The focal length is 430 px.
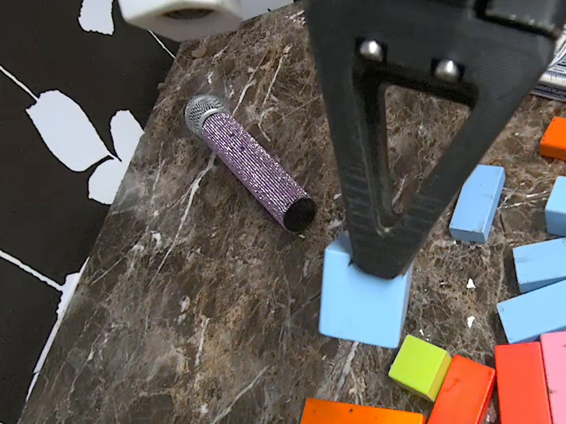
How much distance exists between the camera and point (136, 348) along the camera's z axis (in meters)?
0.454

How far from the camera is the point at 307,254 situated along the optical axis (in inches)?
15.86

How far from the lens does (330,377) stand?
32.0cm

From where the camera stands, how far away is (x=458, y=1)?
10.5 cm

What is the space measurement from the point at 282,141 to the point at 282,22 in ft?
0.772

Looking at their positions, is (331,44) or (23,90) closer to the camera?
(331,44)

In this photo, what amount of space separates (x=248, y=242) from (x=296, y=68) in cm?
24.6

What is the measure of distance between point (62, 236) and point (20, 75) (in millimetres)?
172

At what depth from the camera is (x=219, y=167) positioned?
55.2 cm

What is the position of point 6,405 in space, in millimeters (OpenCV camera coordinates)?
(-272, 191, 514)

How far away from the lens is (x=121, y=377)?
442 millimetres

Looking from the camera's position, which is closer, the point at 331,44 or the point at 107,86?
the point at 331,44

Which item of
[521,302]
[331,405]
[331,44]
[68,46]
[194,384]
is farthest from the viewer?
[68,46]

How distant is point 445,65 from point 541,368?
20.4cm

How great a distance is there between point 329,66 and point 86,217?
56.1 cm

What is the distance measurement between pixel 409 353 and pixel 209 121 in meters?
0.357

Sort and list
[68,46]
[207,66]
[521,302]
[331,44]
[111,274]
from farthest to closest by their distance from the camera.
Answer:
[207,66] → [68,46] → [111,274] → [521,302] → [331,44]

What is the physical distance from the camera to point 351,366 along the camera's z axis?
31.6cm

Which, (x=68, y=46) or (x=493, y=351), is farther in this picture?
(x=68, y=46)

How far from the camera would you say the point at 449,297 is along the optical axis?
0.300 m

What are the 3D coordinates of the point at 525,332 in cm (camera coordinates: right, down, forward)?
(15.3, 7.1, 24.2)

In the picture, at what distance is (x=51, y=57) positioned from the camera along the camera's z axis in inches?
25.07

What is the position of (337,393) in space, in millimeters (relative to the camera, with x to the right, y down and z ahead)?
(40, 126, 310)
